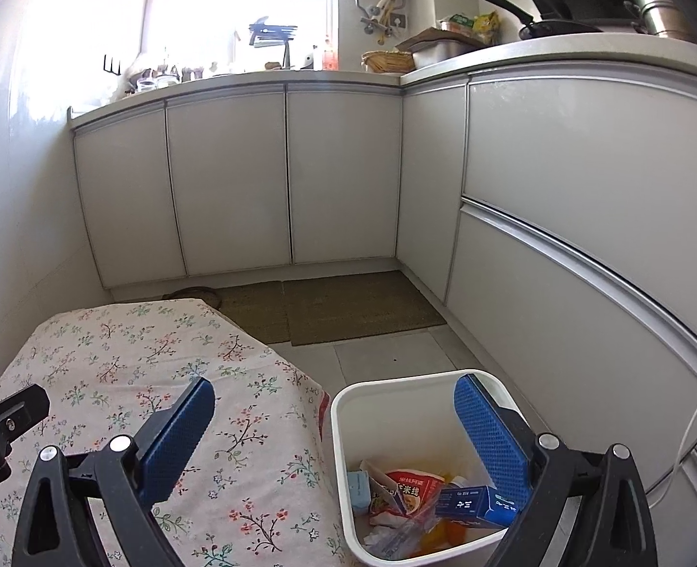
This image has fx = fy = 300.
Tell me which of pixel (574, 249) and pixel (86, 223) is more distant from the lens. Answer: pixel (86, 223)
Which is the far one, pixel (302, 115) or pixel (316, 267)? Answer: pixel (316, 267)
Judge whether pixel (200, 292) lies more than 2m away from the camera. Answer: no
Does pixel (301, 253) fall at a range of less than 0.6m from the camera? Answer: no
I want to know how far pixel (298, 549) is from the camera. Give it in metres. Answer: 0.167
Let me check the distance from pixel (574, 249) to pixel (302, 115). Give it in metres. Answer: 0.847
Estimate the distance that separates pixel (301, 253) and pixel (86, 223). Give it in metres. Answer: 0.866
